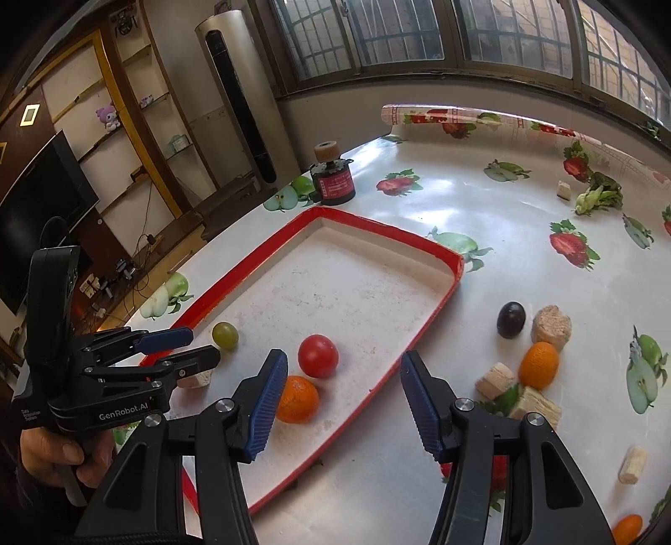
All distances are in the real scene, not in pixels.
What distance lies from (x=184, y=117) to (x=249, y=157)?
0.636 metres

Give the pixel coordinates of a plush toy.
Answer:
(108, 117)

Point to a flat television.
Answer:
[37,209]

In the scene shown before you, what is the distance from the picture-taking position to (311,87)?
141.1cm

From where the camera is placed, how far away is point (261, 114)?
1482 mm

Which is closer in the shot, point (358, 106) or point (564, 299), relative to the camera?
point (564, 299)

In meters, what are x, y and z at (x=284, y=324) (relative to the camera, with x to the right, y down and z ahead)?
(-0.056, 0.035, 0.243)

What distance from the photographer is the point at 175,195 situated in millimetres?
1595

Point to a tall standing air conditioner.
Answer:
(238, 97)

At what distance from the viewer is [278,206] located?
389 mm

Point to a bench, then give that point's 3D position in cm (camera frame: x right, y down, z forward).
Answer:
(482, 201), at (19.1, -11.9, 30.2)

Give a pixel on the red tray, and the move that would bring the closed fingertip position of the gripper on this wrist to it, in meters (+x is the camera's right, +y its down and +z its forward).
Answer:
[436, 247], offset (0.085, -0.074, 0.095)

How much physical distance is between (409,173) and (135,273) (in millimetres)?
1820

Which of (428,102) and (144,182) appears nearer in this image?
(428,102)

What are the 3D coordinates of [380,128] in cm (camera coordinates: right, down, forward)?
(23.1, -97.7, 134.9)

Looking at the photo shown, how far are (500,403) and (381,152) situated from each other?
0.483m

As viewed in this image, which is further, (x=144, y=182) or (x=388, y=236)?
(x=144, y=182)

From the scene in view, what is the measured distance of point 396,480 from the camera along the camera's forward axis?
13.5 centimetres

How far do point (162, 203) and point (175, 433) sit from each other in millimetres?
2176

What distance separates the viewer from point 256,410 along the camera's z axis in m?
0.076

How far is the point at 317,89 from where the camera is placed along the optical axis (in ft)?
4.506

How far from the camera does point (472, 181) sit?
33.9cm
